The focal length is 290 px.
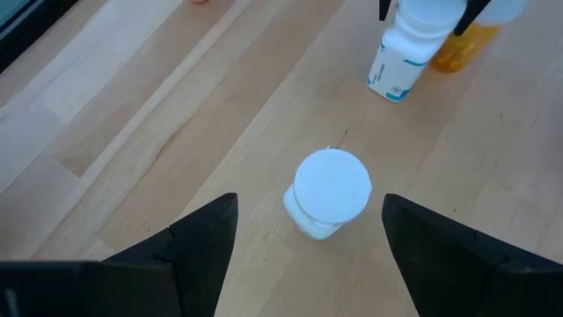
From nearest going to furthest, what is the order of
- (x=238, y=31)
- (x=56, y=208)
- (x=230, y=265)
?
(x=230, y=265)
(x=56, y=208)
(x=238, y=31)

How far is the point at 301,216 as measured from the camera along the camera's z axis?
0.513 feet

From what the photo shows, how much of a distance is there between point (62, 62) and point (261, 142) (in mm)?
220

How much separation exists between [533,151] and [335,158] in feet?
0.628

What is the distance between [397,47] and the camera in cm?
19.5

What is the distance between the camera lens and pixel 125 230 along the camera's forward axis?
22.8 centimetres

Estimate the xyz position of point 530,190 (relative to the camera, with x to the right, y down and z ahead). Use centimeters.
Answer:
(19.1, 2.3, 21.9)

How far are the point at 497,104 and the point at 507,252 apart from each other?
0.232 m

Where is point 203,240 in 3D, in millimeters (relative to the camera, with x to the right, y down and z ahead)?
(-21, 21, 76)

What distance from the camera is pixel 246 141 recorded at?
0.803 ft

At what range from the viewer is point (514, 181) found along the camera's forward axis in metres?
0.222

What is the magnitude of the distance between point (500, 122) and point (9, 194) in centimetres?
42.2

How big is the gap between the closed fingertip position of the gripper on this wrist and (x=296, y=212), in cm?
5.1

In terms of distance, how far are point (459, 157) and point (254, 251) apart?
0.593 ft

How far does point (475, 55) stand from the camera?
25.6 centimetres

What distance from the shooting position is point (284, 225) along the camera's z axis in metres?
0.222

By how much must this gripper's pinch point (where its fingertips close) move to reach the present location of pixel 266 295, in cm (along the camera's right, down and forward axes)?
(-2.3, 7.9, 9.9)

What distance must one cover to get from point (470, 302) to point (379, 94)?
212mm

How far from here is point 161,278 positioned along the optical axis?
0.056 m

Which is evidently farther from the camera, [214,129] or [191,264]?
[214,129]

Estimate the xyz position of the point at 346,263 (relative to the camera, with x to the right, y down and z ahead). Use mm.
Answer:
(46, 76, 212)

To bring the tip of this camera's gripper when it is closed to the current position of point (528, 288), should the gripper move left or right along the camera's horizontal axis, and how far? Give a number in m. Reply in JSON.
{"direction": "right", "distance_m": 0.032}

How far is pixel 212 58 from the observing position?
0.271 meters

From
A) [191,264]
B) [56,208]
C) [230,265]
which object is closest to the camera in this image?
[191,264]

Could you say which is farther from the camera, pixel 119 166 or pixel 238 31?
pixel 238 31

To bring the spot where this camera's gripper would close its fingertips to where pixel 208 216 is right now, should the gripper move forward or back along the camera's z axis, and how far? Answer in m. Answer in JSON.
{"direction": "back", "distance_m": 0.024}
